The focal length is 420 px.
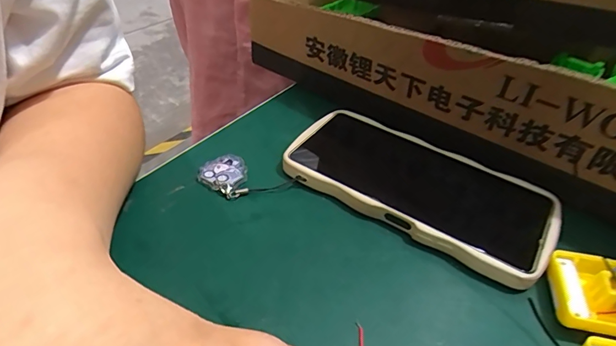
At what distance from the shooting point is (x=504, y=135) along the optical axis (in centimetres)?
27.4

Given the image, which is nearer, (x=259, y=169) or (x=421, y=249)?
(x=421, y=249)

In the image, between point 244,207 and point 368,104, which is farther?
point 368,104

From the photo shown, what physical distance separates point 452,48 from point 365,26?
0.063m

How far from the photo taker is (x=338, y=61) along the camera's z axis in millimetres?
327

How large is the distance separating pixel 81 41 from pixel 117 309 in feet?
0.607

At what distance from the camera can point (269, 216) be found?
0.852 ft

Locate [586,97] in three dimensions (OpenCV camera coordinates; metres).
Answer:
(0.150, -0.041, 0.226)

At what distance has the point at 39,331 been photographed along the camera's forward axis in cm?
10.5

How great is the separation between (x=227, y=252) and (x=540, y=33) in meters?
0.249

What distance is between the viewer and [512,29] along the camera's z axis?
274 millimetres

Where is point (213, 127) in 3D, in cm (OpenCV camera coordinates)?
(-13.5, -6.5, 60.2)

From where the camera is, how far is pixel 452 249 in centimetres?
23.6

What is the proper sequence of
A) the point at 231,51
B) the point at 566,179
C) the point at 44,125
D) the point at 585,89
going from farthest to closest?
1. the point at 231,51
2. the point at 566,179
3. the point at 585,89
4. the point at 44,125

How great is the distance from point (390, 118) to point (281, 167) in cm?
9.3

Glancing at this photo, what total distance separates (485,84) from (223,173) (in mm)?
175

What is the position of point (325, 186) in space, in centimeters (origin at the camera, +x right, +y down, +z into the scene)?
(1.1, 0.9, 26.8)

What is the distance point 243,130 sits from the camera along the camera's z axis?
31.5 centimetres

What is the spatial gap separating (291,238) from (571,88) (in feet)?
0.574

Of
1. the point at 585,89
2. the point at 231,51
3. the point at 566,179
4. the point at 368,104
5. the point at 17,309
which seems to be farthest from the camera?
the point at 231,51

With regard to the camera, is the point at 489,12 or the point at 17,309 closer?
the point at 17,309

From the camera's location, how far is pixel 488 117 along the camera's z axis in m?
0.274

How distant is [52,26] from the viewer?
21.0 centimetres
